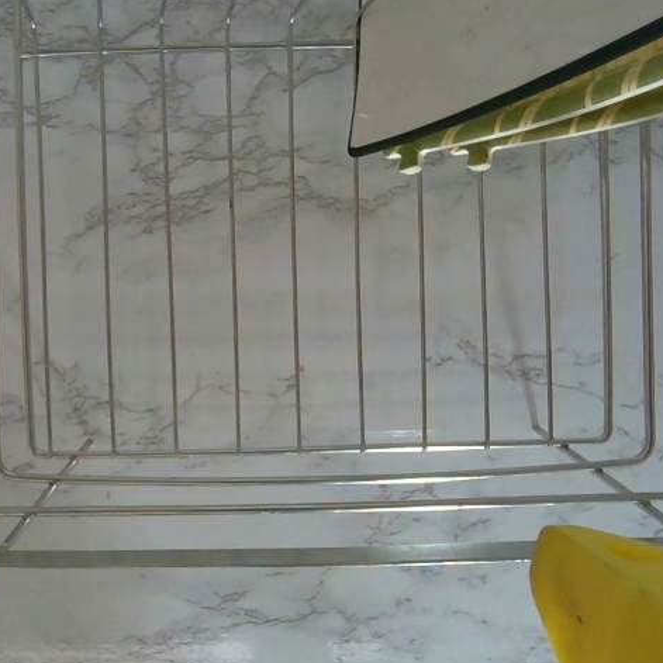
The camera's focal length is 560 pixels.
Would the NumPy slice img[:, :img.shape[1] // 2] include the part of the white square plate at (466, 68)?
Answer: no
Which side of the yellow patterned square plate at (593, 102) do I nudge, right or left, so it ends up closer to the middle of the image?
Answer: right
